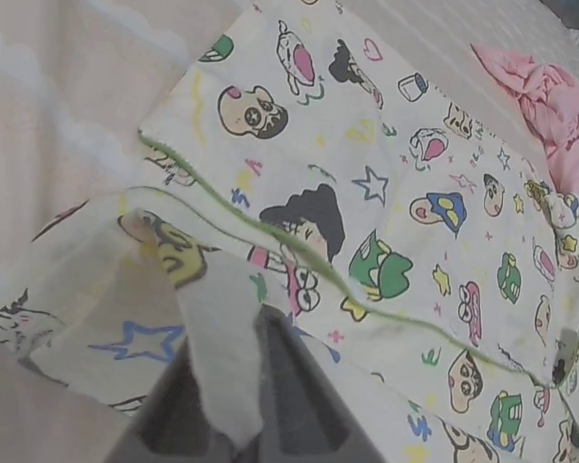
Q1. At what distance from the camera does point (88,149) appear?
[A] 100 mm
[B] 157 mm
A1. B

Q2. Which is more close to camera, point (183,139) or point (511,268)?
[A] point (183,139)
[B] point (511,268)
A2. A

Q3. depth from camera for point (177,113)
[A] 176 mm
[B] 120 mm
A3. A

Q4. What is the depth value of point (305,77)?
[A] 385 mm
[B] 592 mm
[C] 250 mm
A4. C

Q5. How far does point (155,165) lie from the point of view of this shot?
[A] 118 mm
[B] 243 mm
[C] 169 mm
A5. C

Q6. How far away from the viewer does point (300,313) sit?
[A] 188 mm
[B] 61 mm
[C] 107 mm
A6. A

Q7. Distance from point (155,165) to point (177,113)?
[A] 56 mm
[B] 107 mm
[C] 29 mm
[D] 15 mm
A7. C

